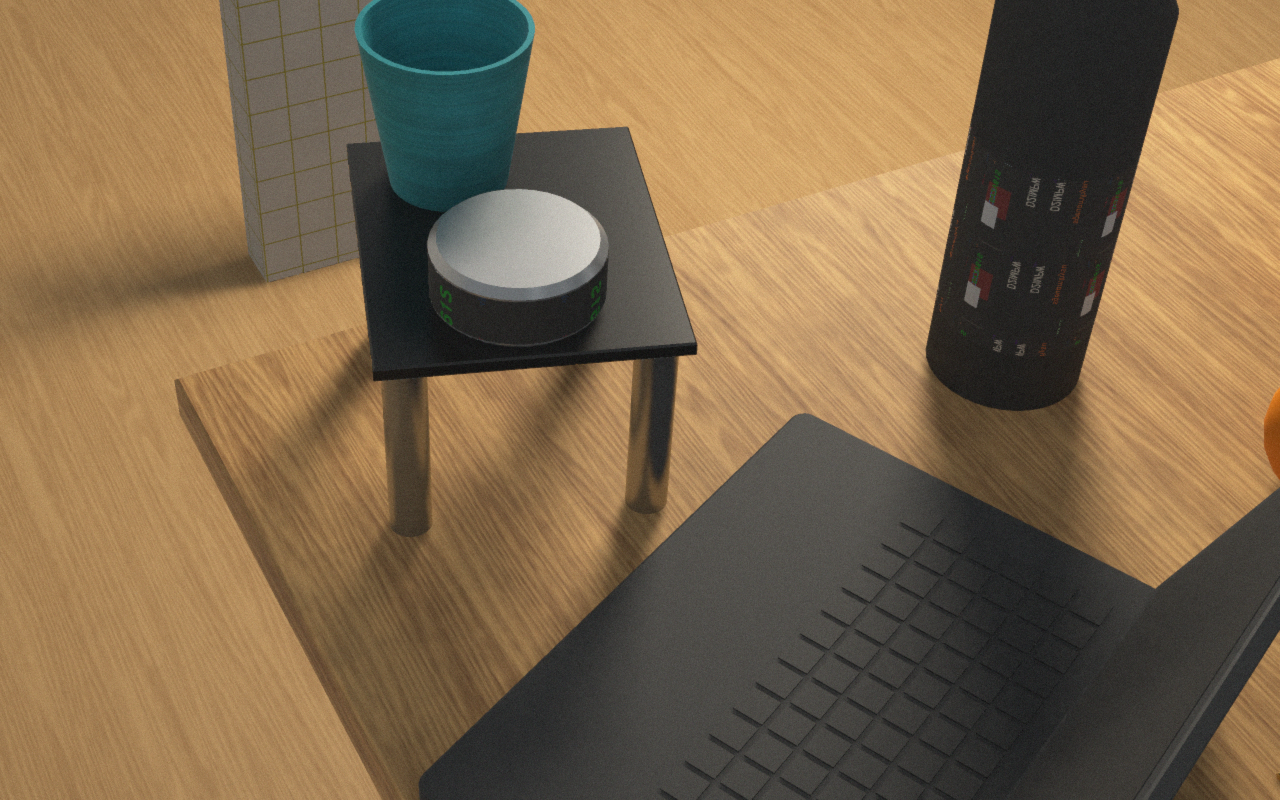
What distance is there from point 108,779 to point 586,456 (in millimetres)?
959

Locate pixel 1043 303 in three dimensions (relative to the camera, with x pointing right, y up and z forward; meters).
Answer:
(0.213, 0.051, 0.971)

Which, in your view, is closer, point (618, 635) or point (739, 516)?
point (618, 635)

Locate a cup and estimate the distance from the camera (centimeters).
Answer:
[445,111], 88.2 centimeters

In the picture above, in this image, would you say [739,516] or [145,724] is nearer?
[739,516]

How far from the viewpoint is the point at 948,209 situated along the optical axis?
45.76 inches

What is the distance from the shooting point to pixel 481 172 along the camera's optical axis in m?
0.920

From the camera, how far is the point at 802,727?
0.834m

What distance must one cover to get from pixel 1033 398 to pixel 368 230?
375 mm

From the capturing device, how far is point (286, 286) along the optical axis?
7.575 feet

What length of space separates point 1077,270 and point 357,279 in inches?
58.60

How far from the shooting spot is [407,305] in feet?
2.875

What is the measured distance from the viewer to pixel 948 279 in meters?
1.003

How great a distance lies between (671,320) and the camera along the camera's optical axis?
34.55 inches

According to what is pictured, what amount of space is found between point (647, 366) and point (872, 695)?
187 millimetres

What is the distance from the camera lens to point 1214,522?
3.163ft

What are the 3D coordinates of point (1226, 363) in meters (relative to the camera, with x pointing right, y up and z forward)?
(0.338, 0.021, 1.062)
